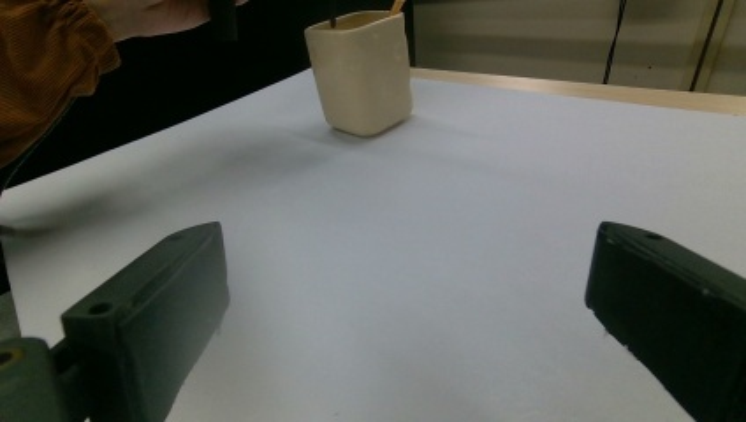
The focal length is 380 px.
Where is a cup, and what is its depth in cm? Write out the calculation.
Pixel: (361, 74)
Edge pixels: (317, 84), (409, 62)
Size in the image = √((409 - 317)² + (84 - 62)²) = 95 px
Actual size ≈ 9.9 cm
Distance = focal length × actual size / size in the image = 380 × 9.9 / 95 = 39.6 cm
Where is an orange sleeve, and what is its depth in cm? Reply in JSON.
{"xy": [48, 60], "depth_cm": 29.7}
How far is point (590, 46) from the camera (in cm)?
128.0
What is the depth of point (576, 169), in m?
0.300
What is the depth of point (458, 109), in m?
0.433
